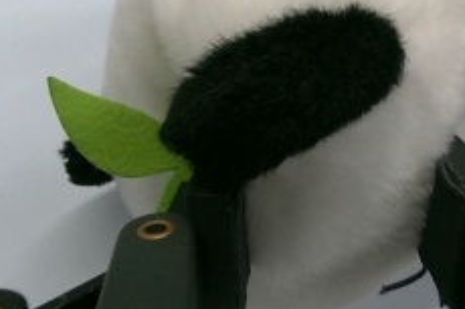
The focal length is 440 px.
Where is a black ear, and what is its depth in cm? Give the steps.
Pixel: (290, 79)
Opposite edges: (248, 30), (312, 145)
Size in the image = √((312 - 248)² + (145 - 30)²) = 132 px
Physical size ≈ 2.9 cm
Depth = focal length × physical size / size in the image = 440 × 2.9 / 132 = 9.7 cm
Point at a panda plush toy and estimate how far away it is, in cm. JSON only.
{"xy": [348, 27], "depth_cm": 9.5}
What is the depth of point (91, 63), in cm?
22.7
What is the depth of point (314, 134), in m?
0.09
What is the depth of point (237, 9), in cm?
9.9
